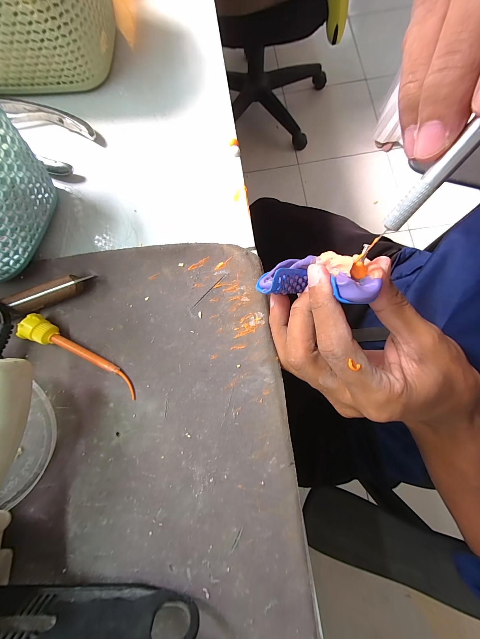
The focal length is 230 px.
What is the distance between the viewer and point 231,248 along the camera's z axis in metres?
0.180

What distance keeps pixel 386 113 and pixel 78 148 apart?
4.089 feet

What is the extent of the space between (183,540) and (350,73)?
1658 mm

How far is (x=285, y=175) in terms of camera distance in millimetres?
1053

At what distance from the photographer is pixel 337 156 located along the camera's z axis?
105.4 centimetres

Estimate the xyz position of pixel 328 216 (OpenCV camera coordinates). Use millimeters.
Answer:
(181, -211, 479)

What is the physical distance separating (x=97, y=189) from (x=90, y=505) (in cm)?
23.3

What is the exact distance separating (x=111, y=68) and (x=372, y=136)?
4.057 feet

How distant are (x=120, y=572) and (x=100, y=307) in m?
0.168

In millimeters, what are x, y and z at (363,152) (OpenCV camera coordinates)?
(547, -743, 1041)

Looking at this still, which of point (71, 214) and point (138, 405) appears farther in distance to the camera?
point (71, 214)

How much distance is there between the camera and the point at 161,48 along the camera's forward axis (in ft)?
0.708

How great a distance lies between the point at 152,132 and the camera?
0.671 feet

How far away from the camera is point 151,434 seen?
0.156 meters

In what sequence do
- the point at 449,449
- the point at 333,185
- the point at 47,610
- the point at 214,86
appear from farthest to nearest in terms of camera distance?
the point at 333,185 → the point at 214,86 → the point at 449,449 → the point at 47,610

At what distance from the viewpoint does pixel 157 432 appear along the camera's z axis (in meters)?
0.156

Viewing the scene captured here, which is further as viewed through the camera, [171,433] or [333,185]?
[333,185]

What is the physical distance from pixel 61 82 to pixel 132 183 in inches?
4.03

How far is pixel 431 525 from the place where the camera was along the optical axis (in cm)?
33.7

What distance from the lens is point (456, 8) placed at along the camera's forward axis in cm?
6.9

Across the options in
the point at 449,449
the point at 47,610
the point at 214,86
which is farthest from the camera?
the point at 214,86

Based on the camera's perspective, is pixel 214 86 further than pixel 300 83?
No

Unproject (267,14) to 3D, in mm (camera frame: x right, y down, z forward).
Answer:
(78, -851, 654)
